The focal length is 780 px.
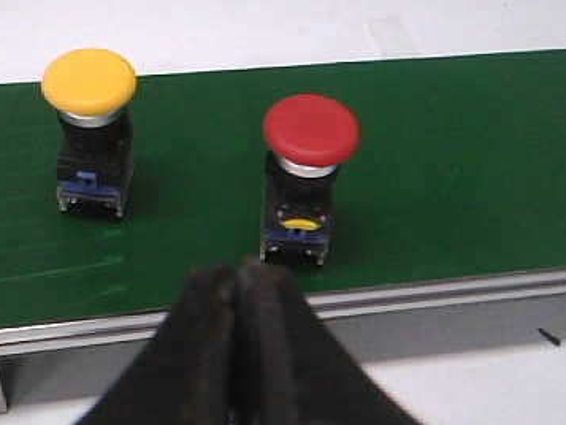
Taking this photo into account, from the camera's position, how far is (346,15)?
582 mm

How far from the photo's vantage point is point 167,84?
16.41 inches

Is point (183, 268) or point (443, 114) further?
point (443, 114)

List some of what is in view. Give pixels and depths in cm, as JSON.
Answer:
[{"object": "yellow button", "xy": [89, 127], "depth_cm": 31.0}]

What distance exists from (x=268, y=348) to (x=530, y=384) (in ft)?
1.147

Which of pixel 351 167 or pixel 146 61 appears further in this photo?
pixel 146 61

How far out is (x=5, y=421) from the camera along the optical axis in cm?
36.5

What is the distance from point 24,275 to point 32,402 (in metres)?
0.073

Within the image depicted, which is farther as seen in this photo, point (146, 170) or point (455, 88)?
point (455, 88)

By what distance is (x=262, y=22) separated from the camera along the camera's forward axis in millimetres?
566

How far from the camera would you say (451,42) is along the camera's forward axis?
1.889ft

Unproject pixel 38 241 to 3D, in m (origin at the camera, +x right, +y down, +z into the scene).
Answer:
(-0.109, 0.013, 0.344)

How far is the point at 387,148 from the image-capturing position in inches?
15.92

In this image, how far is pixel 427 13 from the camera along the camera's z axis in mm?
594

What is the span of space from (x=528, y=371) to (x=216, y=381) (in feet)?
1.184

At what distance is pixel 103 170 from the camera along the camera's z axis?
0.328 metres

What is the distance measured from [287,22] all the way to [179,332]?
1.639ft

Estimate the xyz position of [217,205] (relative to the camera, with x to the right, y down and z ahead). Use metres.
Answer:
(-0.031, -0.003, 0.369)
